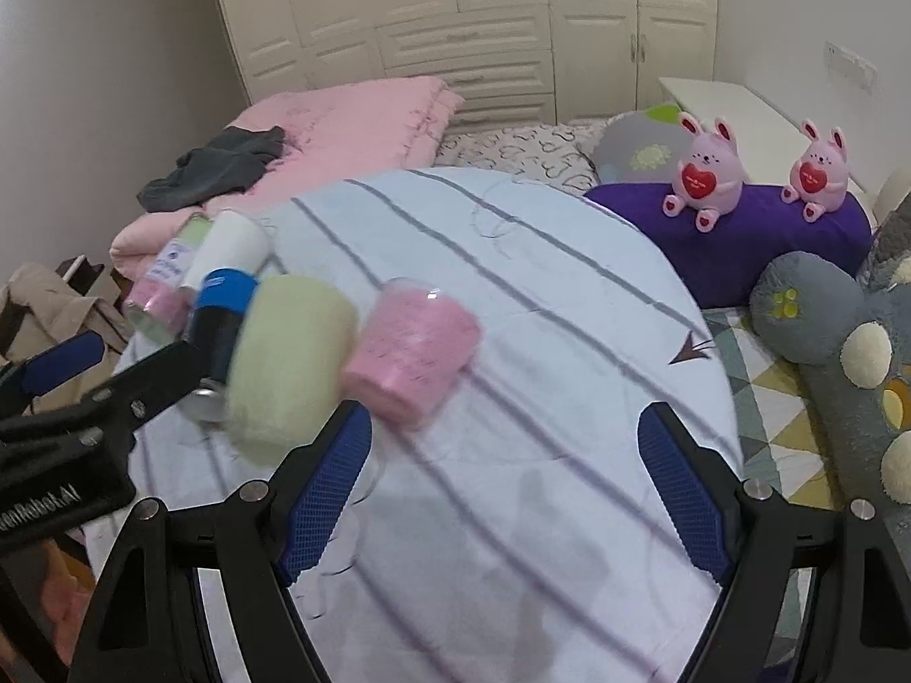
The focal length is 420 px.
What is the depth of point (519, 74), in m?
1.716
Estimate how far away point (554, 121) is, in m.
1.885
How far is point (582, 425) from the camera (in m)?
0.225
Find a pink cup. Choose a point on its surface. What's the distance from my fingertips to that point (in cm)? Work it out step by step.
Where the fingertips would meet: at (506, 414), depth ≈ 12.9 cm
Pink cup: at (413, 354), depth ≈ 21.3 cm
Forward = object depth − fingertip depth = 21.3 − 12.9 = 8.4 cm
Right of the fingertips ≈ -4.8 cm
Down from the fingertips ≈ -0.8 cm
Distance = √(forward² + right² + down²) = √(8.4² + (-4.8)² + (-0.8)²) = 9.7 cm
